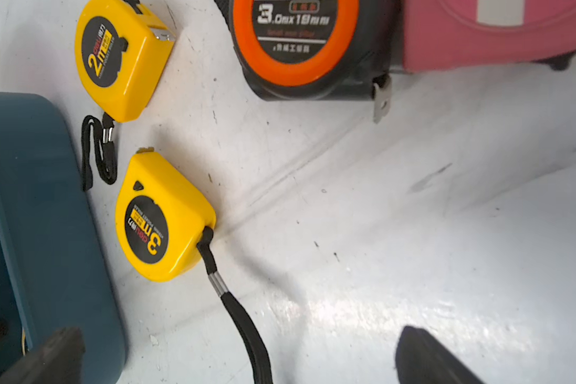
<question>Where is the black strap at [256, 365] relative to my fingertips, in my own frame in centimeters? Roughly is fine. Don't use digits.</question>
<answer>one centimetre right, seven centimetres down and four centimetres forward</answer>
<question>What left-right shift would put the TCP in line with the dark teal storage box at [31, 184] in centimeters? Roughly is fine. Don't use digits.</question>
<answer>fourteen centimetres left</answer>
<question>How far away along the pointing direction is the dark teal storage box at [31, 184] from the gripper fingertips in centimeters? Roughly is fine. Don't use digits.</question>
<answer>fourteen centimetres</answer>
